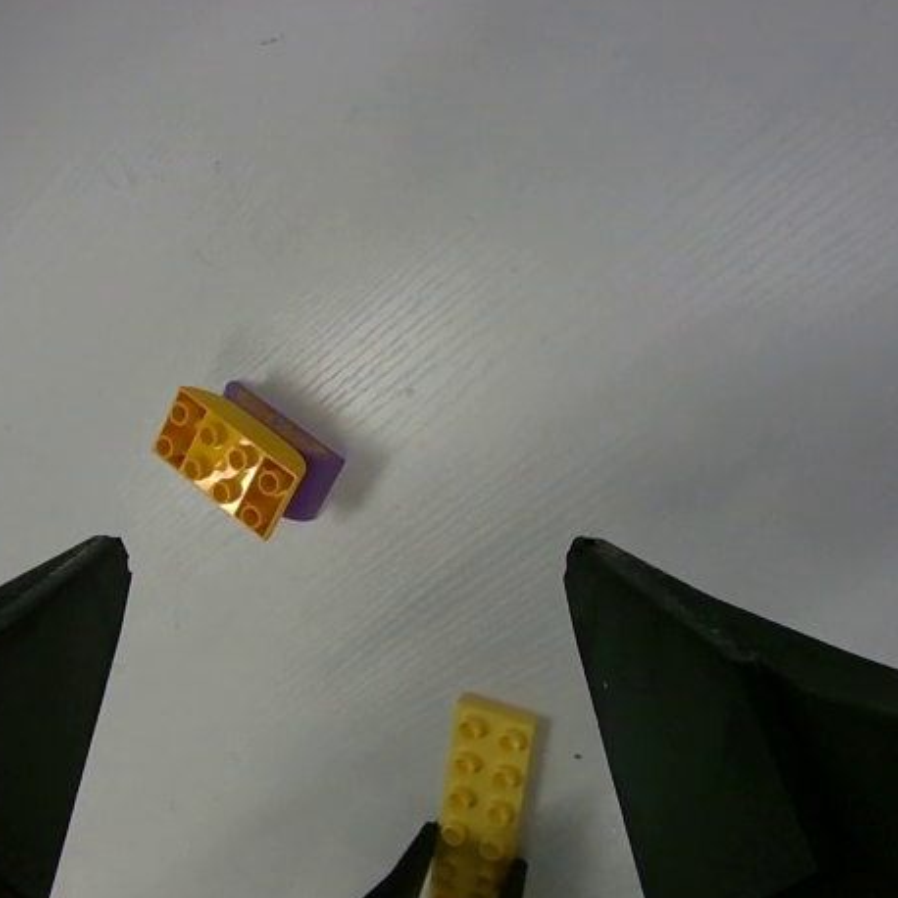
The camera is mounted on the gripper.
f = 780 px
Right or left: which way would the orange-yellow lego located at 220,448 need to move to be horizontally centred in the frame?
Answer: right
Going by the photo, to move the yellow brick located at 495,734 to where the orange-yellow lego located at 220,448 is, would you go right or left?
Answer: left
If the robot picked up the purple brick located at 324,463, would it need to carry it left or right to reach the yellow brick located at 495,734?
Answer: right
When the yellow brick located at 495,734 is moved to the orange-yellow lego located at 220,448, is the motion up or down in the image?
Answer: up
